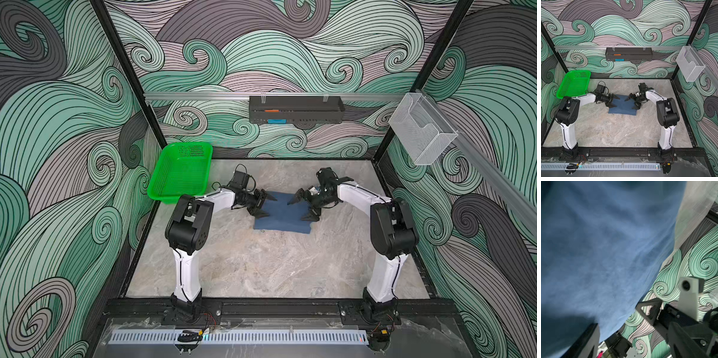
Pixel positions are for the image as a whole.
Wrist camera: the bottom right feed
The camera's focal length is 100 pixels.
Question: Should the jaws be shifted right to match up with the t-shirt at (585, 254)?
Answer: Nope

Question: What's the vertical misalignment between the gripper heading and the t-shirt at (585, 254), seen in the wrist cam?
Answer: 0.071 meters up

